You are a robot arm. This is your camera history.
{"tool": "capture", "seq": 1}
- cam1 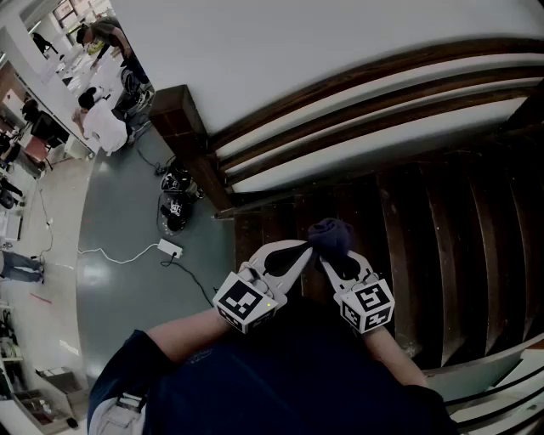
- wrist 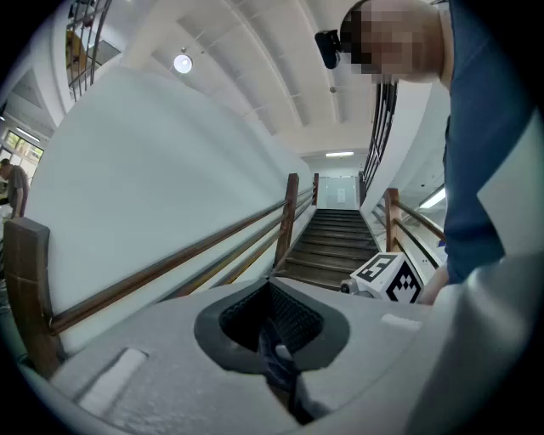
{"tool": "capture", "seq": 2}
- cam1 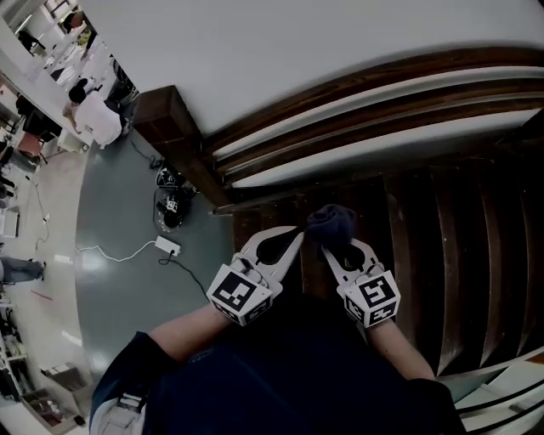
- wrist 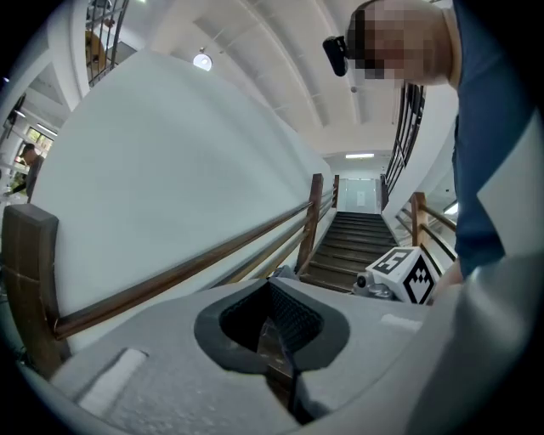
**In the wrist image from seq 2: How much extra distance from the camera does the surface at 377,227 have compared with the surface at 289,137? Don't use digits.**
One hundred centimetres

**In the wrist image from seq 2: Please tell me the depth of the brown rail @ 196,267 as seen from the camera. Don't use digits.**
Forty-eight centimetres

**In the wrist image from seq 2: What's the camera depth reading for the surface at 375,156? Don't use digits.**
Four hundred two centimetres

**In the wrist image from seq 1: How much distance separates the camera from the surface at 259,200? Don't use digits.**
One hundred thirty-four centimetres

